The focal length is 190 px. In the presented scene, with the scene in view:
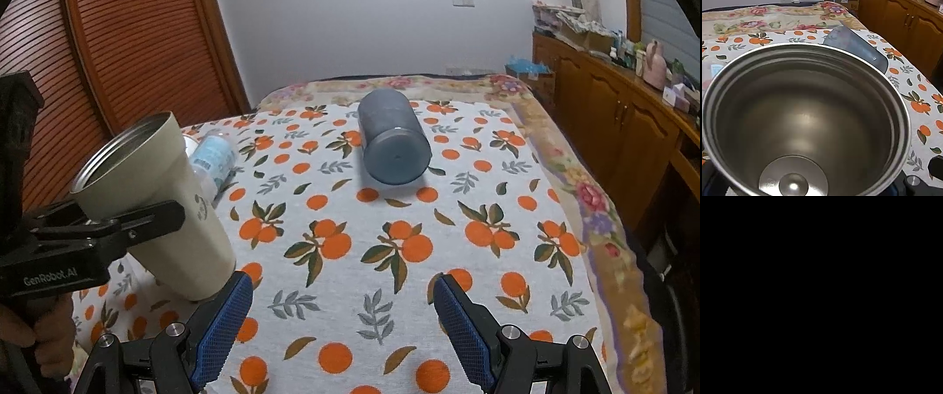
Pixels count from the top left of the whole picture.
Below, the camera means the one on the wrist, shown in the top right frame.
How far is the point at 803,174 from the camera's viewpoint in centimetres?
13.7

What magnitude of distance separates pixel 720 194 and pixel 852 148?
8.6cm

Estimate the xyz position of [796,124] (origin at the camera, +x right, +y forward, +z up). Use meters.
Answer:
(-0.018, 0.132, -0.019)

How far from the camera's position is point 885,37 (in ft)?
5.414

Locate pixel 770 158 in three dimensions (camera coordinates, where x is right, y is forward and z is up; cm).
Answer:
(-3.8, 13.4, -4.6)

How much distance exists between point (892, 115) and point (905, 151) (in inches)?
1.01

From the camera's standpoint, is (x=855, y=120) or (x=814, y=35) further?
(x=814, y=35)

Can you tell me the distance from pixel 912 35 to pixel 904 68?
48.23 inches

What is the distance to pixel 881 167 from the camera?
0.087m

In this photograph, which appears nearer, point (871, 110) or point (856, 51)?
point (871, 110)

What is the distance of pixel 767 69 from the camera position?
10.3 centimetres

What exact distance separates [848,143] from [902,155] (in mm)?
58

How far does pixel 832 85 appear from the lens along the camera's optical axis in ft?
0.390

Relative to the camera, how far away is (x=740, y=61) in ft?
0.288

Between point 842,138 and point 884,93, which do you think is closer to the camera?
point 884,93

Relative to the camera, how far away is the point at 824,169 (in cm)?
13.9

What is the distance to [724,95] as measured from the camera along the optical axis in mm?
82
